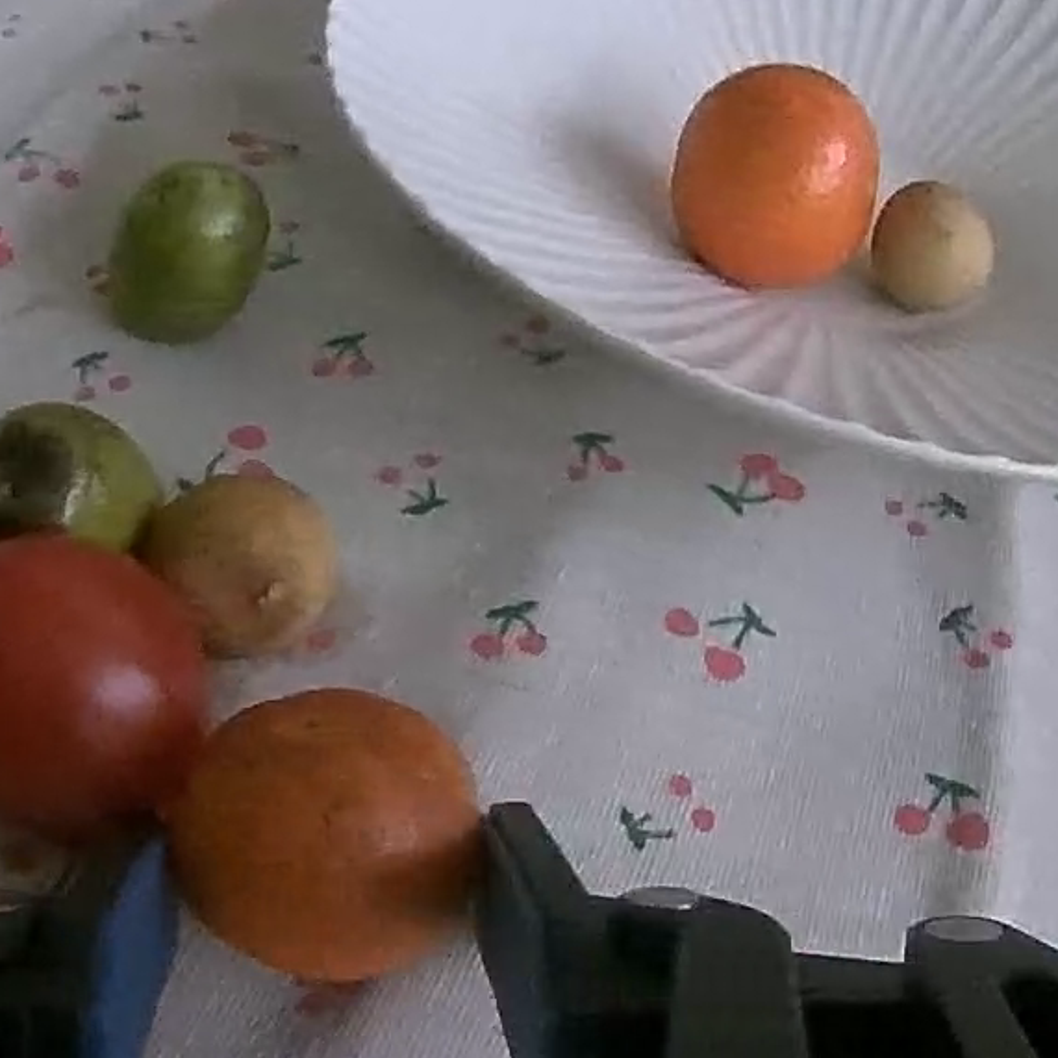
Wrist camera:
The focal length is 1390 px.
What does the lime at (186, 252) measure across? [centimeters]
Something like 2.7 centimeters.
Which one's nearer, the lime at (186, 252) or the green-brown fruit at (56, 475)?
It's the green-brown fruit.
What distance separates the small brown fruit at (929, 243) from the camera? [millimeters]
Depth: 242 millimeters.
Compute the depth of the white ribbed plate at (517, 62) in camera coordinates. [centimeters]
The depth is 28.0 centimeters.
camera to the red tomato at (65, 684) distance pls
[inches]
It's about 6.4 inches away.
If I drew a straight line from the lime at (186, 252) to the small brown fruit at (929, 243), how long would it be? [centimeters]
Approximately 13.8 centimeters.
